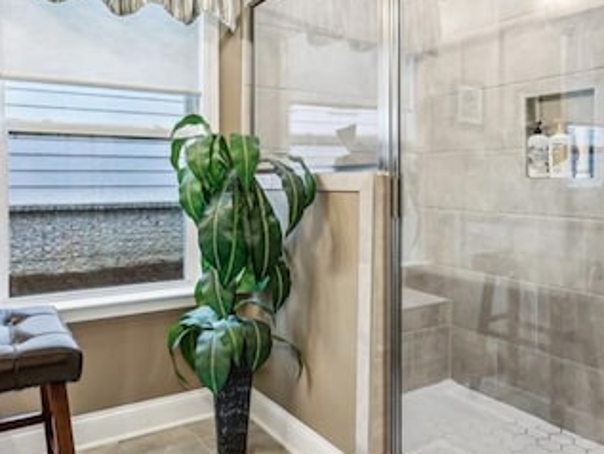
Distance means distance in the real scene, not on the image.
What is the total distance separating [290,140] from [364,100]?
1.45 feet

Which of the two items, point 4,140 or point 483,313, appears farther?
point 483,313

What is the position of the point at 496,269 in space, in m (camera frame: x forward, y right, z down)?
(2.38, 0.84, 0.18)

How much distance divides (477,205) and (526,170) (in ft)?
0.79

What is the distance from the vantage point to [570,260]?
7.26ft

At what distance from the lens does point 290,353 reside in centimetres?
220

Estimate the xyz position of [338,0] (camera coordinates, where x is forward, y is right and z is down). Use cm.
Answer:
(212, 14, -98)

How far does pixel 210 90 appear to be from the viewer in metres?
2.30

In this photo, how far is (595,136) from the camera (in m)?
2.06

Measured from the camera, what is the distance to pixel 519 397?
7.72 ft

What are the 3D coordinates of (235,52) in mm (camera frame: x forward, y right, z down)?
(2367, -338, -863)

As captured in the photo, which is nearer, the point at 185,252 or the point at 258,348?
the point at 258,348

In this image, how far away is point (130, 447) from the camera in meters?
2.11

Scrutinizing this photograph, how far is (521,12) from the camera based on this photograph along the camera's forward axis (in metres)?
2.21

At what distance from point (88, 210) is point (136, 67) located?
0.67 m

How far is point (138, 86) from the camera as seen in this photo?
2121 millimetres

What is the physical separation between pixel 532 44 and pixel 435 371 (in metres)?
1.42

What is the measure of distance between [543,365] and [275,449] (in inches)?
46.4

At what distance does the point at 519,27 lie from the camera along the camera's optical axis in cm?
221

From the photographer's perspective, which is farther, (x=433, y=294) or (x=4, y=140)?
(x=433, y=294)

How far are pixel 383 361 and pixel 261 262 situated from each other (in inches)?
21.7
